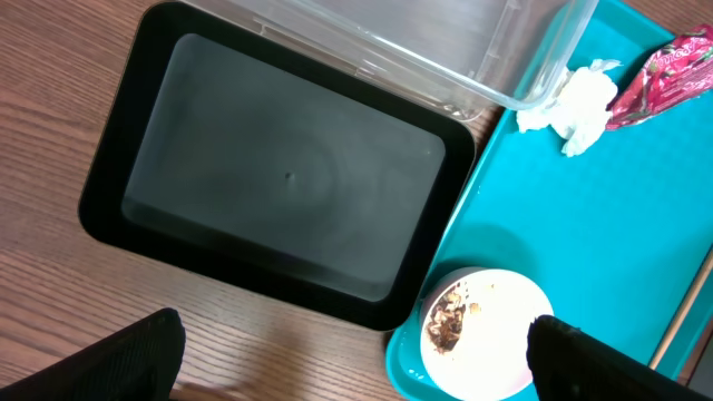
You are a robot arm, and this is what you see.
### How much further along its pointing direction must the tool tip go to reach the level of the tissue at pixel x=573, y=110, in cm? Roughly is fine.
Roughly 25 centimetres.

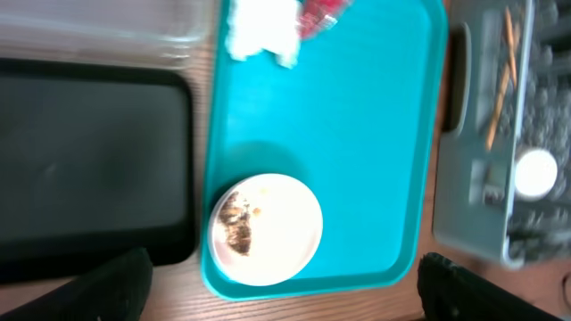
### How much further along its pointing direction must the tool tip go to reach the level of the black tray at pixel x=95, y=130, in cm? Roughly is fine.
Roughly 19 centimetres.

